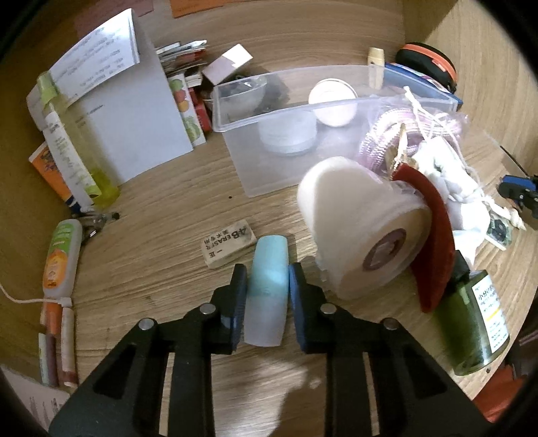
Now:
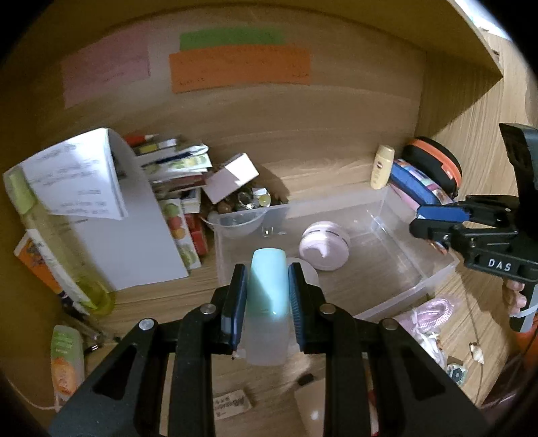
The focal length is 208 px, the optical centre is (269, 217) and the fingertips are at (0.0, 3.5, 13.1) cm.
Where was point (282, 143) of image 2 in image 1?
[274, 45]
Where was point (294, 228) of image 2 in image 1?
[294, 101]
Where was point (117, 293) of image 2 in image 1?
[125, 184]
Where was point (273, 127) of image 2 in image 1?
[264, 33]
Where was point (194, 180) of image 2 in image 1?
[196, 57]
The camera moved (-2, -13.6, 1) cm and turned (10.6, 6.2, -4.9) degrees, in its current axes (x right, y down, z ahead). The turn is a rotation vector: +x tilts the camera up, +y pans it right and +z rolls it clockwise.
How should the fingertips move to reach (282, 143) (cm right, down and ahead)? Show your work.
In image 1: (274, 45)
Lens distortion: too large to triangulate
Depth by eye: about 32.6 cm
Right of the camera: about 2.2 cm
Down from the camera: about -12.3 cm
From the fingertips = (right, down, depth) - fingertips = (2.2, -12.3, 32.6) - (0.0, 3.5, 13.1) = (2.2, -15.8, 19.5) cm
Between the fingers? no
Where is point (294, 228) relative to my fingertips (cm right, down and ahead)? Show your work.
In image 1: (294, 101)
Lens distortion: too large to triangulate
Depth by eye: about 28.4 cm
Right of the camera = (x - centre x) * depth / focal length = (294 - 269) * 28.4 / 208 = 3.4 cm
Down from the camera = (y - centre y) * depth / focal length = (228 - 217) * 28.4 / 208 = 1.5 cm
From the fingertips = (right, down, depth) - fingertips = (3.4, 1.5, 28.4) - (0.0, 3.5, 13.1) = (3.4, -2.0, 15.3) cm
Between the fingers? no
